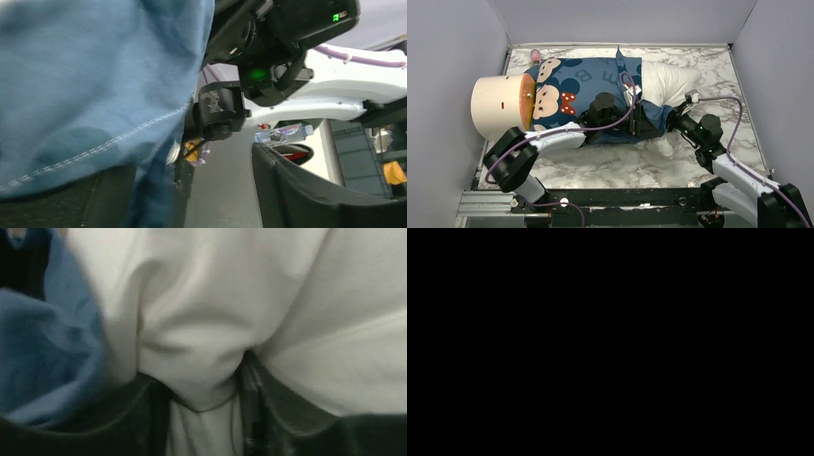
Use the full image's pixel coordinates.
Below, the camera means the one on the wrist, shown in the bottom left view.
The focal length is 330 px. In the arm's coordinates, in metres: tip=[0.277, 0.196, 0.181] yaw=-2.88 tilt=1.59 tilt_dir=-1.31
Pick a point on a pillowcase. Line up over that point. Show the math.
Pillowcase: pixel (38, 340)
Spot straight below the gripper: (205, 356)
Error right in the image ≈ -0.026 m
Error up in the image ≈ -0.025 m, ignoring height (the point only appears above the landing spot because of the viewpoint)
Image right, in the arm's axes = (cos(yaw), sin(yaw)) = (cos(-2.88), sin(-2.88)) = (-0.966, -0.259)
Image up, in the arm's axes = (-sin(yaw), cos(yaw)) = (0.259, -0.966)
Move = error right × image right + error up × image up = -0.026 × (-0.966, -0.259) + (-0.025) × (0.259, -0.966) = (0.019, 0.031) m
Goal = tip + move = (0.277, 0.196) + (0.019, 0.031) = (0.296, 0.227) m
Length of the move = √(0.019² + 0.031²) = 0.036 m
Already lined up (within 0.02 m)? 0.036 ≥ 0.02, so no
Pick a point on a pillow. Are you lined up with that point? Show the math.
Pillow: pixel (285, 241)
Spot straight below the gripper: (205, 356)
Error right in the image ≈ 0.049 m
Error up in the image ≈ 0.006 m
Image right, in the arm's axes = (cos(yaw), sin(yaw)) = (cos(-2.88), sin(-2.88)) = (-0.966, -0.259)
Image up, in the arm's axes = (-sin(yaw), cos(yaw)) = (0.259, -0.966)
Move = error right × image right + error up × image up = 0.049 × (-0.966, -0.259) + 0.006 × (0.259, -0.966) = (-0.046, -0.018) m
Goal = tip + move = (0.277, 0.196) + (-0.046, -0.018) = (0.231, 0.178) m
Length of the move = √((-0.046)² + (-0.018)²) = 0.049 m
Lined up (within 0.02 m)? 0.049 ≥ 0.02, so no
